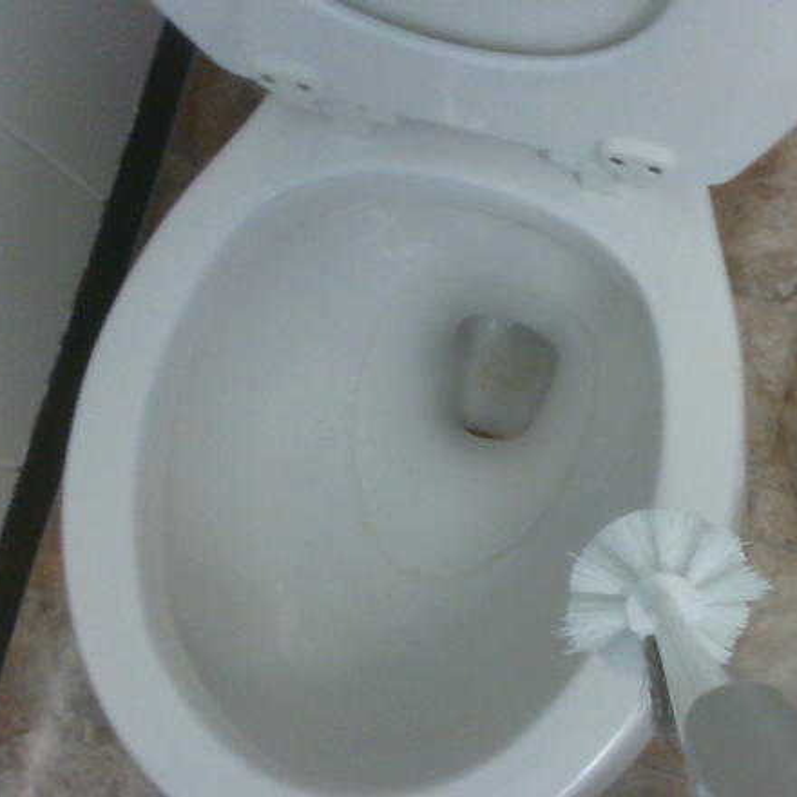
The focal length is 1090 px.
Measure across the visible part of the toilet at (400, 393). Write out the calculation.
Physical size ~ 35.2 cm
Edges: (103, 333), (744, 464)
Apparent size = sqrt((744 - 103)**2 + (464 - 333)**2) = 654 px
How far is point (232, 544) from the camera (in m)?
0.67
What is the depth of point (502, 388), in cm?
87.3
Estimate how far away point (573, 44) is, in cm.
49.2
